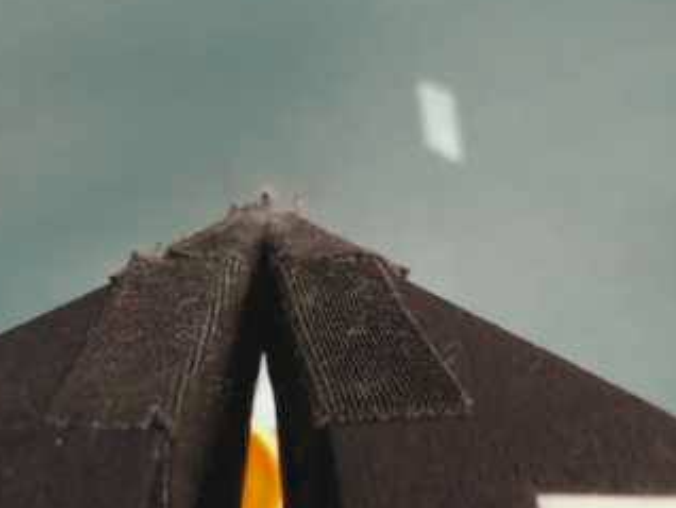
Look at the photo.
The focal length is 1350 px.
lens-to-surface at <513, 419> distance (centimetres): 6.9
distance camera to the surface at <211, 7> (centimetres): 59.8
depth at the surface at <298, 47> (centimetres): 58.1
the surface at <26, 79> distance to camera (centimetres): 55.6
viewer distance to the surface at <143, 215> (centimetres): 50.4
depth reading for the surface at <555, 196> (centimetres): 52.6
the surface at <305, 75> depth value (centimetres): 56.7
